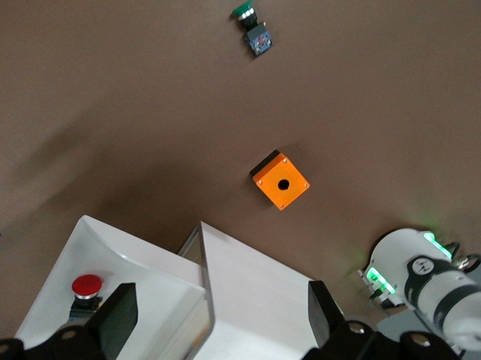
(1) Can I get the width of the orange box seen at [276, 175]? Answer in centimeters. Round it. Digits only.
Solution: 10
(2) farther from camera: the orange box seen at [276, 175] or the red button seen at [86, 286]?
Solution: orange box
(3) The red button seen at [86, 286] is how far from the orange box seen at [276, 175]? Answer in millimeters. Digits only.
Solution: 347
